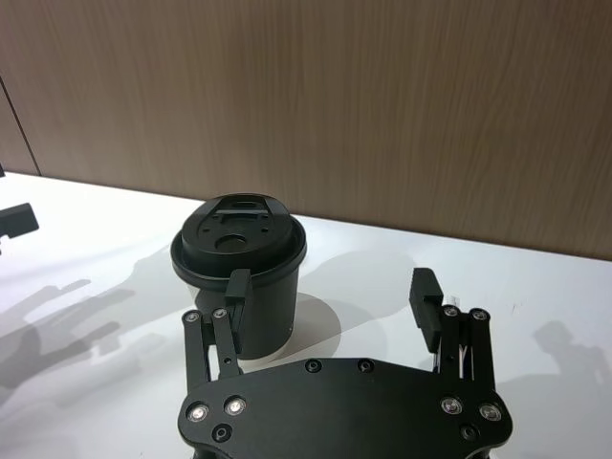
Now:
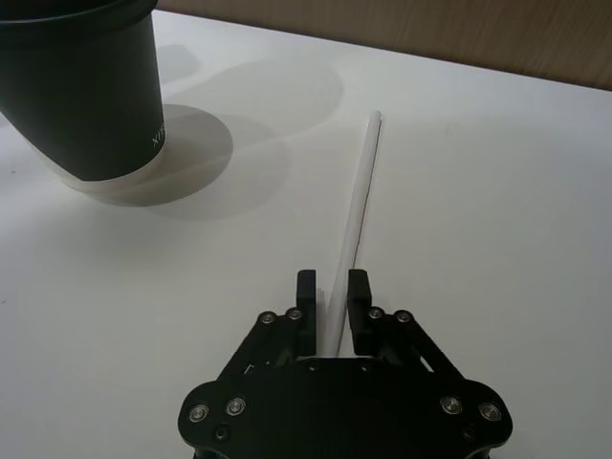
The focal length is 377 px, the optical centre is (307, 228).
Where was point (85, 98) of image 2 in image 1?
[259, 312]
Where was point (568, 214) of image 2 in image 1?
out of view
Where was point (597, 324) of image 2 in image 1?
out of view
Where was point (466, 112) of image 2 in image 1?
[527, 291]
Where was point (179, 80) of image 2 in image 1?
hidden
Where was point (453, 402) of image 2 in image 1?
on the gripper
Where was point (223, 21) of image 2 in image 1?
[319, 218]
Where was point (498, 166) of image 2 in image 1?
[565, 343]
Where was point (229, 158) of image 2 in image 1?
[339, 338]
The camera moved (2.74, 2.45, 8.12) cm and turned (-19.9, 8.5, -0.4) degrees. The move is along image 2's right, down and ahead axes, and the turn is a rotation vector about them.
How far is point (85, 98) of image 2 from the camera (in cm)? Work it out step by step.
In image 1: (259, 312)
Lens distortion: small
Without the rotation = (259, 312) rotated by (19.9, -8.5, 0.4) degrees = (201, 179)
Shift in x = 201 - 85 = 116 px
Pixels from centre = 201 - 307 = -106 px
Depth = (focal length * move right - pixels from centre * move ahead) / shift = (377 * 2.74 - (-106) * 8.12) / 116 = (1032.98 - (-860.72)) / 116 = 1893.7 / 116 = 16.3 cm
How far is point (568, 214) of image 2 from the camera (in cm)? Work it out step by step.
In image 1: out of view, so can't triangulate
Depth by eye ≈ 23.4 cm
